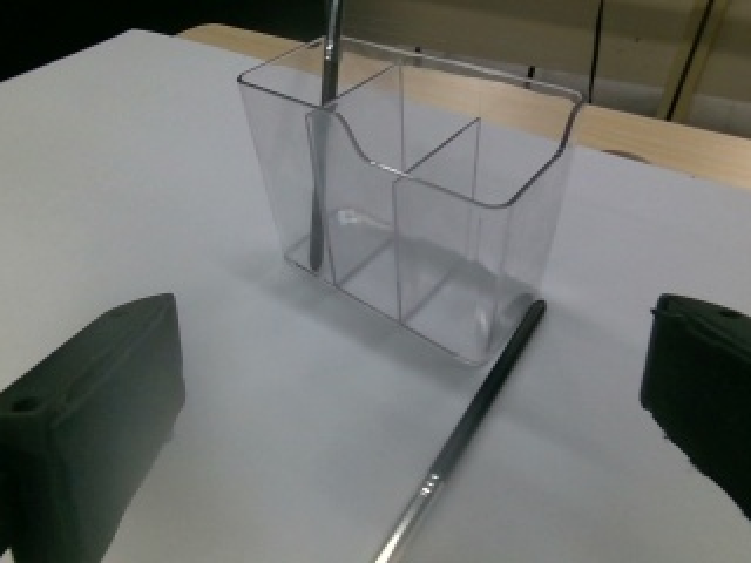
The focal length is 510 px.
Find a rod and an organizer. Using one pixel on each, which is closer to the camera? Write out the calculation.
Rod: pixel (454, 446), depth ≈ 19.1 cm
Organizer: pixel (468, 205), depth ≈ 16.4 cm
Compare the depths: 16.4 < 19.1
Closer to the camera: organizer
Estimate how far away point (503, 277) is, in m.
0.183
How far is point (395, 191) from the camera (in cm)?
18.4
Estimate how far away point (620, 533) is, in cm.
16.7
